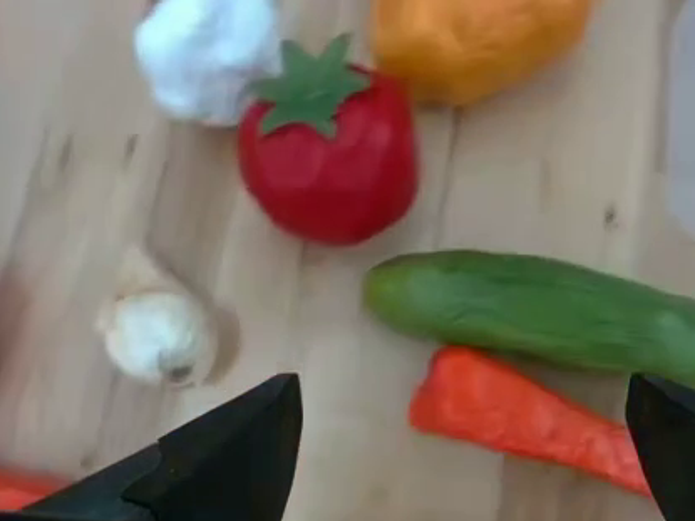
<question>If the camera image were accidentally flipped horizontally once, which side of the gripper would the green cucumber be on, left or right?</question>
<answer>left</answer>
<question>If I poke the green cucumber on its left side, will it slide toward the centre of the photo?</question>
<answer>no</answer>
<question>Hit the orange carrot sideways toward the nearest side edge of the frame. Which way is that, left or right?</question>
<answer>right</answer>
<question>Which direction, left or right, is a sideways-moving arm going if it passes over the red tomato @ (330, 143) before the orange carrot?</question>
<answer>right</answer>
